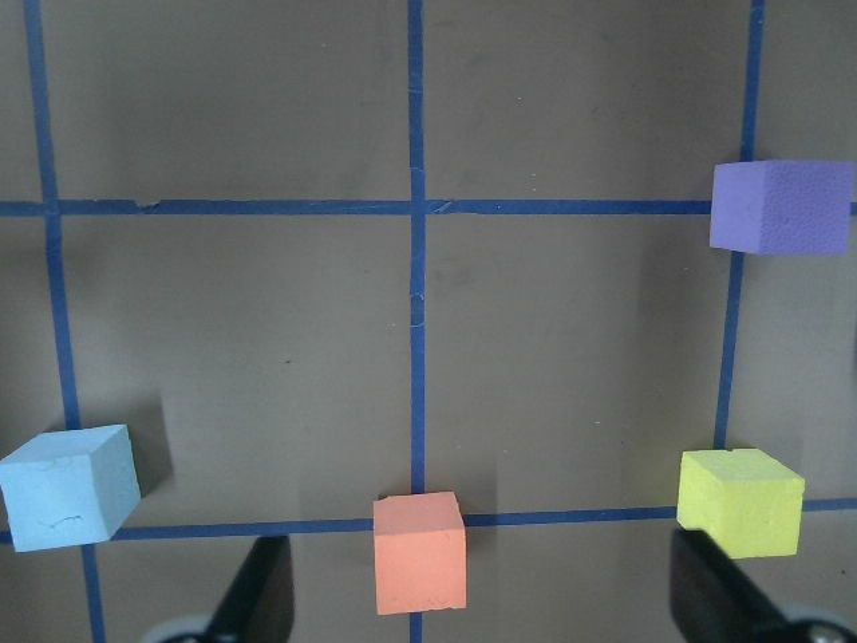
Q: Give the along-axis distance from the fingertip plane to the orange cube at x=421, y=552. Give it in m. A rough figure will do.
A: Estimated 0.25 meters.
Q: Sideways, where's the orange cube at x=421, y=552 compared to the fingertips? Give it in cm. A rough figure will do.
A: About 2 centimeters to the left, I think.
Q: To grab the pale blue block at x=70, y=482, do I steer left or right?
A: Left for the pale blue block at x=70, y=482.
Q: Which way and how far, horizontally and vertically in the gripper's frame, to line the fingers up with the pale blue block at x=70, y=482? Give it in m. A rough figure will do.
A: Move 0.24 meters to the left and 0.06 meters down.
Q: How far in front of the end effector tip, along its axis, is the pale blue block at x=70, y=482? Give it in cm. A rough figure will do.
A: The pale blue block at x=70, y=482: 22 centimeters.
